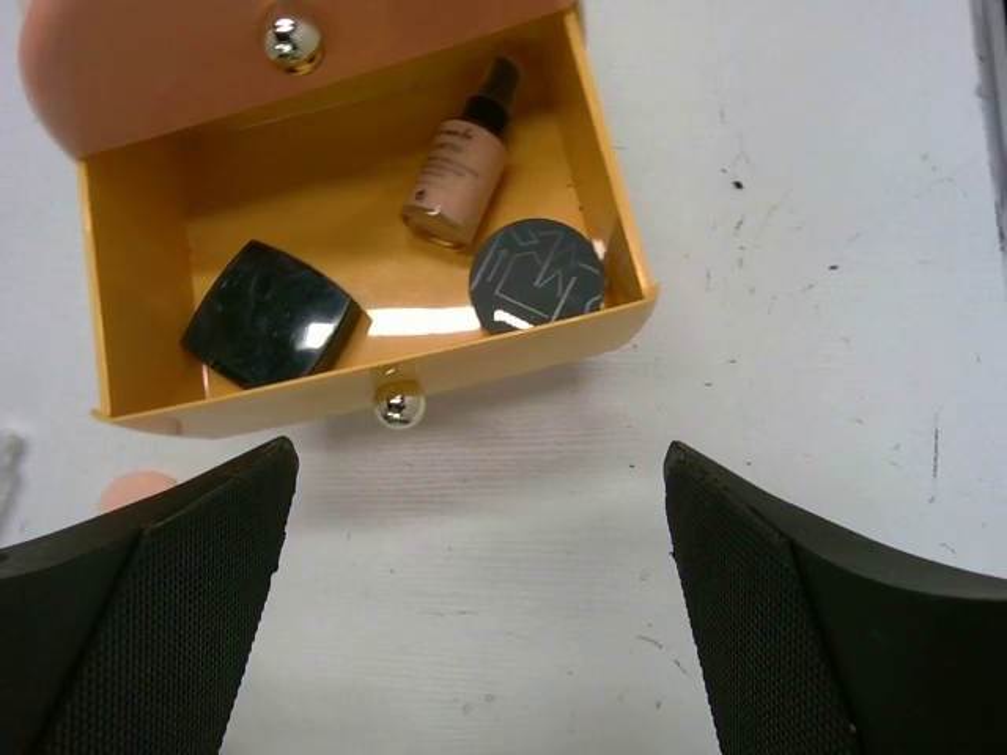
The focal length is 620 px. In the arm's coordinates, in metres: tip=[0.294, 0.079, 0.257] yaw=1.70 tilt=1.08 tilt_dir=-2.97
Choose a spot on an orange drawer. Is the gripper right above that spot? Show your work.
Orange drawer: at (235, 408)
Spot straight below the gripper: (527, 486)
Error right in the image ≈ -0.111 m
Error up in the image ≈ 0.025 m
Image right, in the arm's axes = (cos(yaw), sin(yaw)) = (cos(1.70), sin(1.70)) = (-0.129, 0.992)
Image up, in the arm's axes = (-sin(yaw), cos(yaw)) = (-0.992, -0.129)
Move = error right × image right + error up × image up = -0.111 × (-0.129, 0.992) + 0.025 × (-0.992, -0.129) = (-0.010, -0.113) m
Goal = tip + move = (0.294, 0.079) + (-0.010, -0.113) = (0.284, -0.034) m
Length of the move = √((-0.010)² + (-0.113)²) = 0.113 m
Lined up (within 0.02 m)? 0.113 ≥ 0.02, so no
